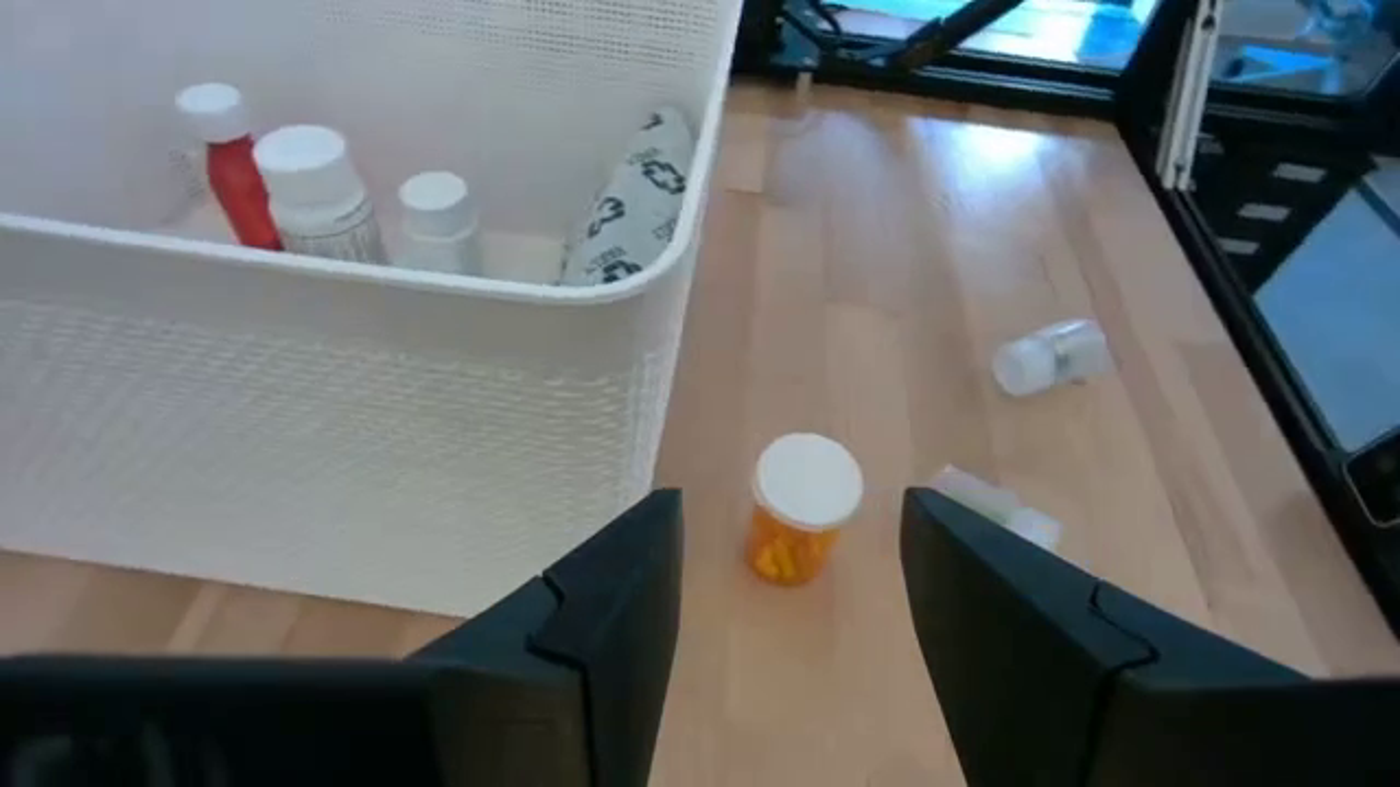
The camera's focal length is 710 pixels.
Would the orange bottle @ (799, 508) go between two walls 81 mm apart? Yes
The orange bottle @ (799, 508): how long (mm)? 73
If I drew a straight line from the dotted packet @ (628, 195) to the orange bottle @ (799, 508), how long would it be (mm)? 169
